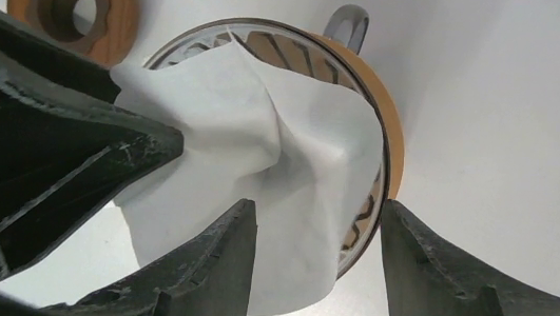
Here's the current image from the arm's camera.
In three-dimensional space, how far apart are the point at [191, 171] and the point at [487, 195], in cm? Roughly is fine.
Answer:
22 cm
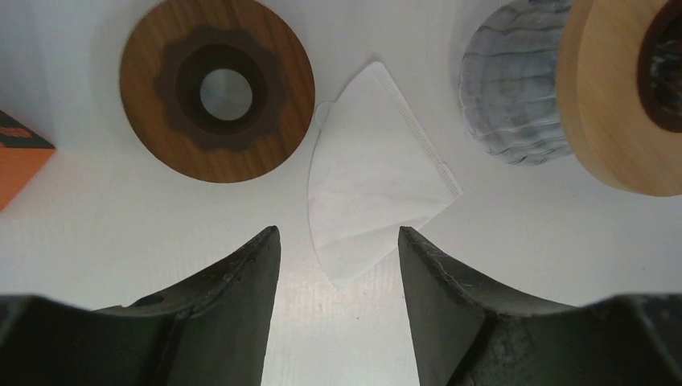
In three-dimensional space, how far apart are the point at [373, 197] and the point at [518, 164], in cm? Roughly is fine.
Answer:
10 cm
